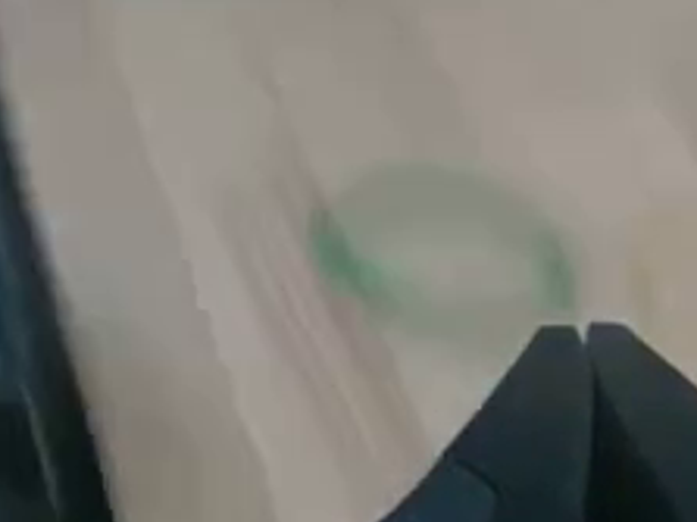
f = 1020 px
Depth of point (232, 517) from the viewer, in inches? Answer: About 10.9 inches.
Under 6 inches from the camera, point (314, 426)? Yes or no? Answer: no
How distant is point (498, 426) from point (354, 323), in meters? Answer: Roughly 0.198 meters in a straight line.
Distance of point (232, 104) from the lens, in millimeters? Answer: It's about 323 millimeters away.
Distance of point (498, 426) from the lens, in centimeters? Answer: 8.0 centimeters, roughly.
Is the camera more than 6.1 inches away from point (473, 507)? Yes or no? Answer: no
